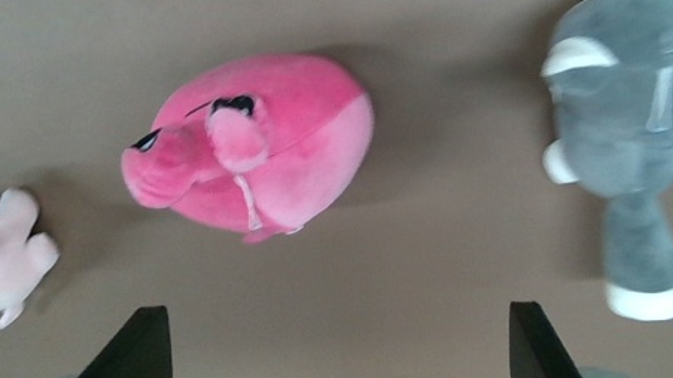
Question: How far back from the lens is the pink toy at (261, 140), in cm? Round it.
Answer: Around 37 cm.

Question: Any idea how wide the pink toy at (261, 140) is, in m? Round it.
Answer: That'd be about 0.17 m.

